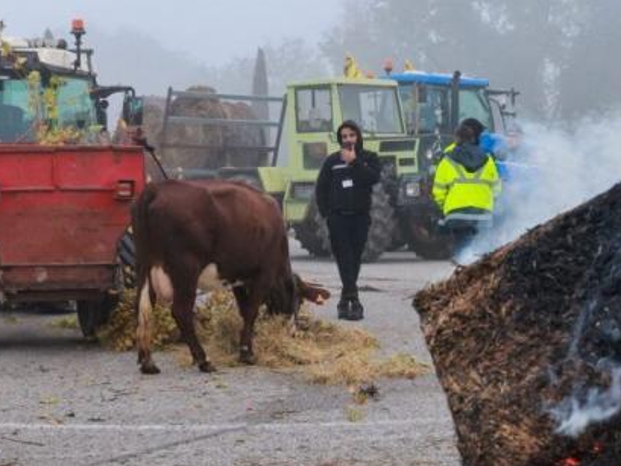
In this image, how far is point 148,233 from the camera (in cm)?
1101

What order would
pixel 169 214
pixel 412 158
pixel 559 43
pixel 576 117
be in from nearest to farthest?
pixel 169 214 → pixel 412 158 → pixel 576 117 → pixel 559 43

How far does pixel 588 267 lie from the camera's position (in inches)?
194

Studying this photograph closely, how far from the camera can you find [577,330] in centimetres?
476

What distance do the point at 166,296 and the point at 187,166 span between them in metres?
14.8

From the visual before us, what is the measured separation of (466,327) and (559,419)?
816mm

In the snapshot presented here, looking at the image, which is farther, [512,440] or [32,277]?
[32,277]

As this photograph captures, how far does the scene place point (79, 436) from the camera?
8.65m

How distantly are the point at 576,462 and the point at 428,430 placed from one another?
13.4ft

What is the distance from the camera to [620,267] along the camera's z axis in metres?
4.70

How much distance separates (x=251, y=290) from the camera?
11.6m

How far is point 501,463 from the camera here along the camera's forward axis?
15.3ft

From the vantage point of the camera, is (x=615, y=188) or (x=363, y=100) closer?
(x=615, y=188)

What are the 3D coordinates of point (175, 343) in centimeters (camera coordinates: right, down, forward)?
(-123, 101, 1253)

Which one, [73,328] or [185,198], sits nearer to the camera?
[185,198]

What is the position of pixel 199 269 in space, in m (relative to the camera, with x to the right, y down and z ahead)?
(-0.90, 0.30, 11.19)

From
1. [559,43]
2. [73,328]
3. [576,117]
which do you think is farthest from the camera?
[559,43]

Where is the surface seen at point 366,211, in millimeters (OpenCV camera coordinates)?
(568, -215, 13929)

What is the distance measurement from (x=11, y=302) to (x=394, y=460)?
5.88m

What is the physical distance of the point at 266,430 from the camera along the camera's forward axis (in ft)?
28.5

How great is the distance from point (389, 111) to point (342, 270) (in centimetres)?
943

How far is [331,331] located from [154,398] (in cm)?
288

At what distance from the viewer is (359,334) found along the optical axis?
40.7ft
